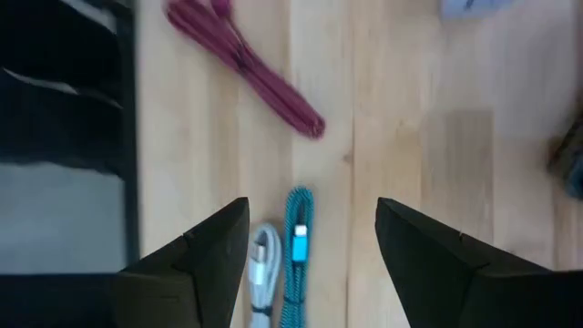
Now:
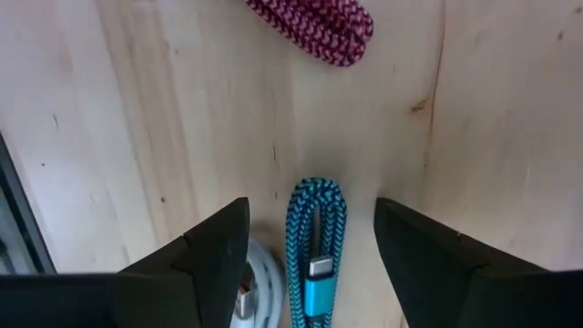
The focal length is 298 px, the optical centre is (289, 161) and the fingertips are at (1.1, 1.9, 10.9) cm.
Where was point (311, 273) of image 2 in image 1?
[296, 234]
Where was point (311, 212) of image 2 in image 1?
[299, 205]
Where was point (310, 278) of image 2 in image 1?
[295, 236]
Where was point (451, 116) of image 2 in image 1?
[361, 163]
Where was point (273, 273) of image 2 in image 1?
[277, 237]
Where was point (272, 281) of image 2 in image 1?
[276, 241]
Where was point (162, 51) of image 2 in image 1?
[235, 130]
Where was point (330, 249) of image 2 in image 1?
[306, 222]
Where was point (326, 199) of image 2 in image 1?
[305, 196]
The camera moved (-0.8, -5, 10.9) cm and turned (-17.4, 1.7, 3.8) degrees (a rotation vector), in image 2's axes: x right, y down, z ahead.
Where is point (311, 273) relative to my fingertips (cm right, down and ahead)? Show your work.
In image 1: (296, 234)
Lens distortion: small
Without the rotation = (296, 234) rotated by (17.4, -1.7, -3.8) degrees = (289, 142)
Shift in y = 142 - 273 = -131 px
Pixels from centre = 142 - 161 = -19 px
Depth = (focal length × move down - pixels from centre × move ahead) / shift = (298 × (-5) - (-19) × 10.9) / (-131) = (-1490 - (-207.1)) / (-131) = -1282.9 / (-131) = 9.8 cm
Right of the camera = (x - centre x) × depth / focal length = (311 - 289) × 9.8 / 298 = 0.7 cm
Down from the camera = (y - centre y) × depth / focal length = (273 - 161) × 9.8 / 298 = 3.7 cm
From the fingertips = (right, down, depth) - fingertips = (0.7, 3.7, 9.8) - (1.1, 1.9, 10.9) = (-0.4, 1.8, -1.1) cm
Between the fingers? maybe
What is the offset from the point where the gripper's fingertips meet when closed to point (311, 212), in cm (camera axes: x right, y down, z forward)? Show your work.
In image 1: (299, 205)
Lens distortion: small
Without the rotation = (299, 205) rotated by (17.4, -1.7, -3.8) degrees = (290, 113)
Shift in y = 113 - 212 = -99 px
Pixels from centre = 113 - 161 = -48 px
Depth = (focal length × move down - pixels from centre × move ahead) / shift = (298 × (-5) - (-48) × 10.9) / (-99) = (-1490 - (-523.2)) / (-99) = -966.8 / (-99) = 9.8 cm
Right of the camera = (x - centre x) × depth / focal length = (311 - 289) × 9.8 / 298 = 0.7 cm
Down from the camera = (y - centre y) × depth / focal length = (212 - 161) × 9.8 / 298 = 1.7 cm
From the fingertips = (right, down, depth) - fingertips = (0.7, 1.7, 9.8) - (1.1, 1.9, 10.9) = (-0.4, -0.2, -1.1) cm
Between the fingers? yes
